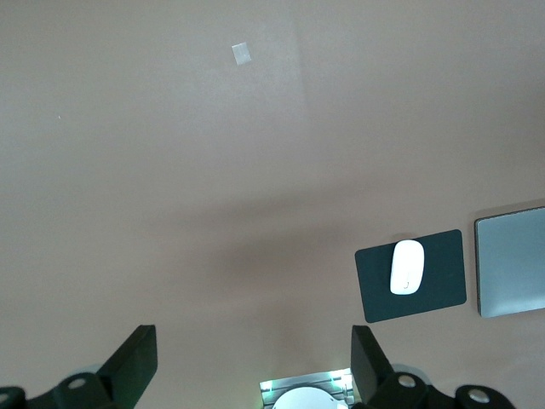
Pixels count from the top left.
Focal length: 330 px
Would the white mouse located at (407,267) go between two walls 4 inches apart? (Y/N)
Y.

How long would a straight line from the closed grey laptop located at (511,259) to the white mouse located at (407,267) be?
8.2 inches.

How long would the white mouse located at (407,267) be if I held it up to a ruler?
4.3 inches.

